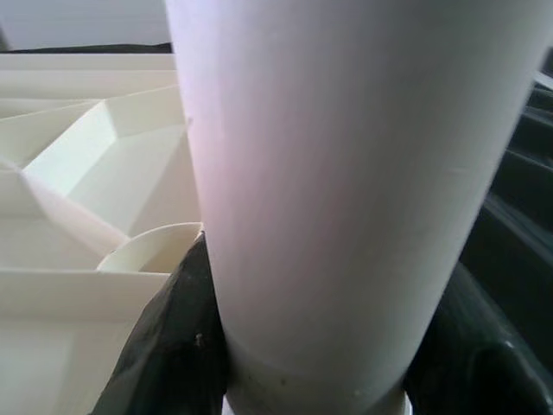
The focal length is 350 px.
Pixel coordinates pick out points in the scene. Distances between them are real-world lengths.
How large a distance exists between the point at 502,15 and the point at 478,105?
0.010 m

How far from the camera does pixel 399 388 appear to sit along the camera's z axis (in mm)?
62

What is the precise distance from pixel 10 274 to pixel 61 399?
59mm

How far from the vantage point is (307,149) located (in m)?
0.046

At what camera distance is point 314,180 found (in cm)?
4.8

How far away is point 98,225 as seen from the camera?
0.549 ft

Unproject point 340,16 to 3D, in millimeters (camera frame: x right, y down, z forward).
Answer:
(7, -20, 38)

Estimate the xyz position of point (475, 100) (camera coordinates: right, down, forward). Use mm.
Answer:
(25, -13, 43)

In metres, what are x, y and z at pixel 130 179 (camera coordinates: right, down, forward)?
(-0.090, -0.014, 0.212)

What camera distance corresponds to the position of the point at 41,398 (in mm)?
106

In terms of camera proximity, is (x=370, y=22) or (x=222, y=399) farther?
(x=222, y=399)

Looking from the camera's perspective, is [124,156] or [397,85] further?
[124,156]

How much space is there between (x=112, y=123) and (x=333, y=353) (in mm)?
258

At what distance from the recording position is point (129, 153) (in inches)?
9.28

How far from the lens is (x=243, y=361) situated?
60mm

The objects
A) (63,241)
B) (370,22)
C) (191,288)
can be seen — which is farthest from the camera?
(63,241)

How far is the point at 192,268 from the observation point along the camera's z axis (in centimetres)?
6.5

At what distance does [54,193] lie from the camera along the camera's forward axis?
0.622ft

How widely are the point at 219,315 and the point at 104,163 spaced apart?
0.194m

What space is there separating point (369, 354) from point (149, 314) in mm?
37

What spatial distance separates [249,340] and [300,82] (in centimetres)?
4.0

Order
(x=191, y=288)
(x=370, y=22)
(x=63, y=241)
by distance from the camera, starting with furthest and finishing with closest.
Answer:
(x=63, y=241) > (x=191, y=288) > (x=370, y=22)

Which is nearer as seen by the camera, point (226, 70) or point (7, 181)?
point (226, 70)
